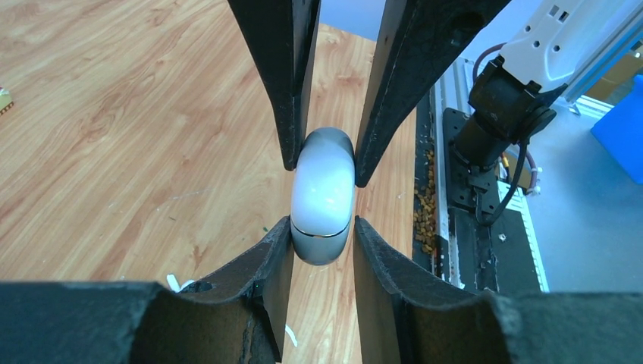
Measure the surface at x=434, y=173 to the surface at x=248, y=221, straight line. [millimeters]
269 mm
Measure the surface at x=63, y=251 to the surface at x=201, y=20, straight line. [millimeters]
414 mm
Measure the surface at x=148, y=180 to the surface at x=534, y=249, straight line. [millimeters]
441 mm
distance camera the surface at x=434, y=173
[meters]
0.458 m
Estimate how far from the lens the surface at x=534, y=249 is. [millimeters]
392 mm
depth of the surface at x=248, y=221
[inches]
12.9 in
